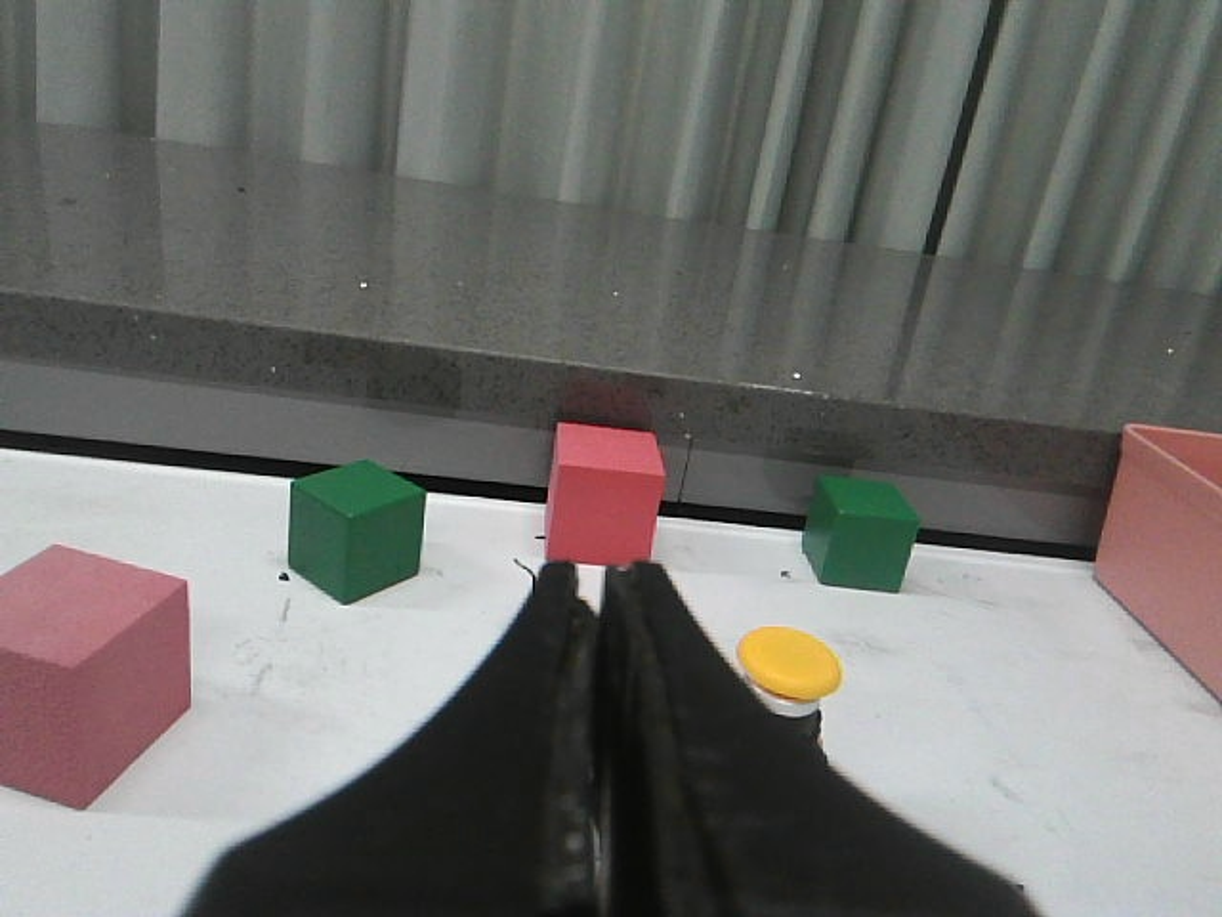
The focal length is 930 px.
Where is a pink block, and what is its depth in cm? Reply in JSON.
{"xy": [96, 640], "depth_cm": 31.7}
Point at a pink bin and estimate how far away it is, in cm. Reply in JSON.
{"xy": [1159, 545], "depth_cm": 54.3}
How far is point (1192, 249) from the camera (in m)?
1.268
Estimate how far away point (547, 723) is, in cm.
7.9
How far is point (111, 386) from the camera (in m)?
0.554
